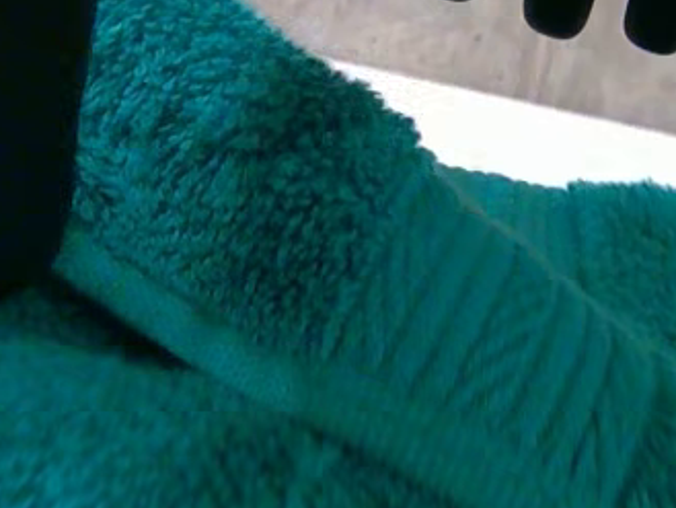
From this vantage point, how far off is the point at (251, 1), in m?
0.673 meters
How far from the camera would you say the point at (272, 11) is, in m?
0.665 meters
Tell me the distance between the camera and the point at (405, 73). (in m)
0.620 meters
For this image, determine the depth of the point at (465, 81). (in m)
0.598 meters
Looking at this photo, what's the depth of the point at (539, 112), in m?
0.561 meters
